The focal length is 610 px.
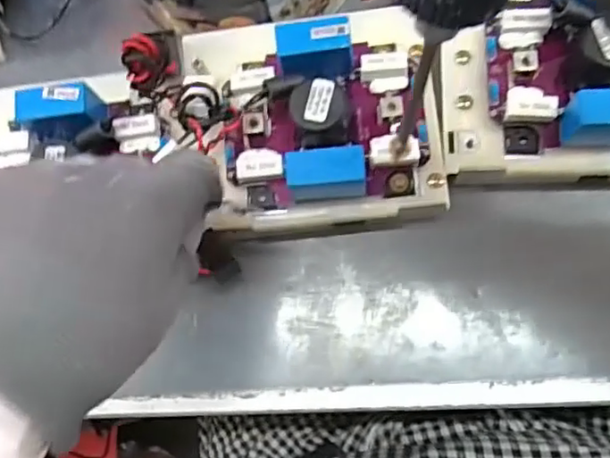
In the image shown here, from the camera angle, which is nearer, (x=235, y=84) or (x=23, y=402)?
(x=23, y=402)

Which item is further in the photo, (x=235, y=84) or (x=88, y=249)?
(x=235, y=84)

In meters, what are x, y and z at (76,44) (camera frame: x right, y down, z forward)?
(-0.143, -0.116, 0.387)

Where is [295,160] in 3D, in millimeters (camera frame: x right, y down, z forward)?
(-4, -31, 280)

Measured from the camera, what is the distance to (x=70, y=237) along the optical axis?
19.3 centimetres

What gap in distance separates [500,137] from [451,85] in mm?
37

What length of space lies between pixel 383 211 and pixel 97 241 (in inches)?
5.99

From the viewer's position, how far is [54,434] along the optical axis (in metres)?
0.196

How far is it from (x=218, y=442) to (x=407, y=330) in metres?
0.269

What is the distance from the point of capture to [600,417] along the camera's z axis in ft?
1.411

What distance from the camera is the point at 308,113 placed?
0.930 feet

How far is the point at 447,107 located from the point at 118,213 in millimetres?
182

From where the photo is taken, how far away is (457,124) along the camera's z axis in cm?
30.7

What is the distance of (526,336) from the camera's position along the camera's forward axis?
1.013 feet

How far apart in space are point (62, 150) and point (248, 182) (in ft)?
0.295

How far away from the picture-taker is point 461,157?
1.001ft

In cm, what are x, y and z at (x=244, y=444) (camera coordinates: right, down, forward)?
(-4.9, 17.5, 49.6)

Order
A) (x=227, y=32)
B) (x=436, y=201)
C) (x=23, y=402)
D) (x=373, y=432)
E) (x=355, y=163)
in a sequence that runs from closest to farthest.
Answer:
1. (x=23, y=402)
2. (x=355, y=163)
3. (x=436, y=201)
4. (x=227, y=32)
5. (x=373, y=432)

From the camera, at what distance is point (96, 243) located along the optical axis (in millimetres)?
197

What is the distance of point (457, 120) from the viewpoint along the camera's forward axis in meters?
0.307

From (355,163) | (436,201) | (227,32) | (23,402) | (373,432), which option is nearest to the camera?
(23,402)

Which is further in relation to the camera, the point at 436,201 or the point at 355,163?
the point at 436,201

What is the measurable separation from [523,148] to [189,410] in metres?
0.217
